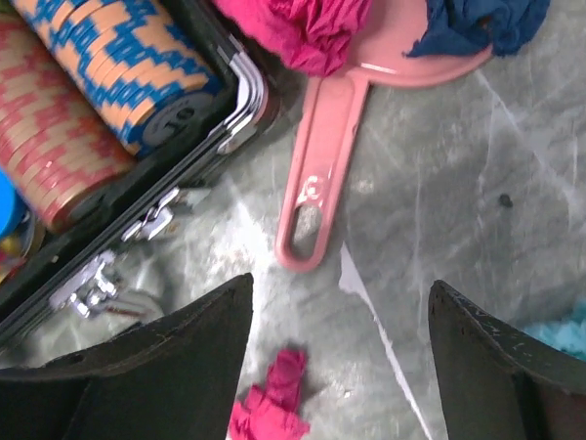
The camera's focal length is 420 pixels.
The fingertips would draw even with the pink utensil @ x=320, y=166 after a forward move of 48 mm.
